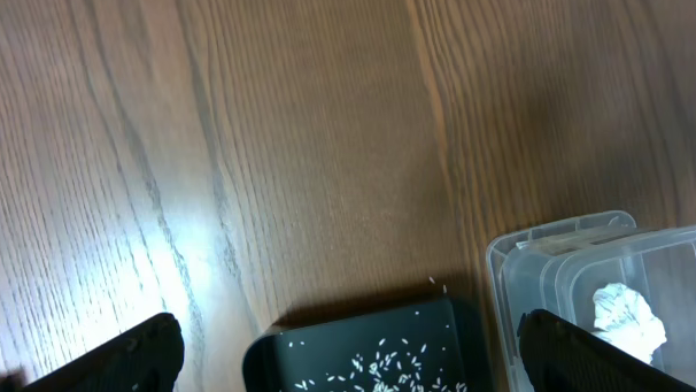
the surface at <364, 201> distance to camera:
32.5 cm.
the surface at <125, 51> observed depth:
31.1 cm.
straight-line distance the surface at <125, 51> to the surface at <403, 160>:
25.2 cm.
